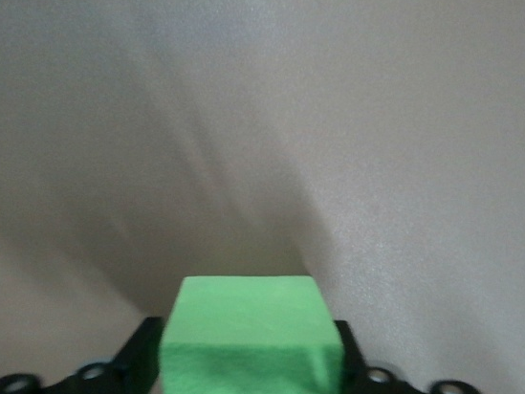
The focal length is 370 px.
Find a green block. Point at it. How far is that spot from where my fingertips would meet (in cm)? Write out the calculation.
Where the fingertips would meet: at (246, 345), depth ≈ 16.4 cm
Green block: at (252, 349), depth ≈ 11.4 cm
Ahead = object depth - fingertip depth = 11.4 - 16.4 = -5.0 cm
Right of the fingertips ≈ 0.5 cm
Down from the fingertips ≈ -1.8 cm
Distance = √(ahead² + right² + down²) = √((-5.0)² + 0.5² + (-1.8)²) = 5.3 cm
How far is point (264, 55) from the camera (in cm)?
15.6
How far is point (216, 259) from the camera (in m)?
0.172
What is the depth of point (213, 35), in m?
0.154
